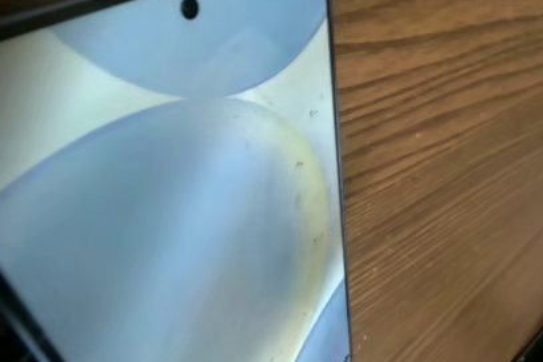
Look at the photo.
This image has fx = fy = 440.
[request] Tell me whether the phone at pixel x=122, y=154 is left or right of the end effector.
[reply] left
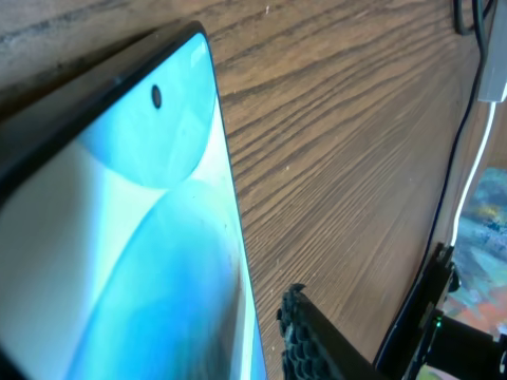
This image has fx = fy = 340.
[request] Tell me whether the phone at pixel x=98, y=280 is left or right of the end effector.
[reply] left
